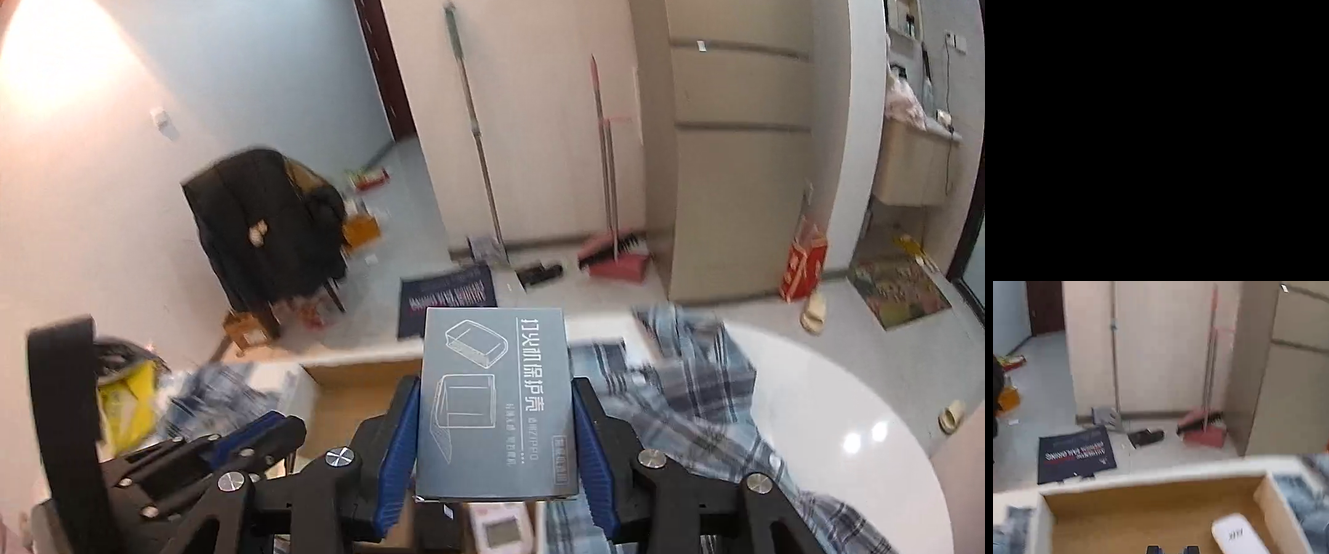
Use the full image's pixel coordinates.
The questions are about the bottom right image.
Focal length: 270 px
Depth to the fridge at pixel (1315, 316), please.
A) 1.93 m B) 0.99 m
B

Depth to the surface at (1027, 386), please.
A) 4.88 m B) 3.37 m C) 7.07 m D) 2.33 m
D

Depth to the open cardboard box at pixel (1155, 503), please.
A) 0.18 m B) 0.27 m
B

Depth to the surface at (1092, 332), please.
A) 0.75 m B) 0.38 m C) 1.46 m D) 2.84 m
C

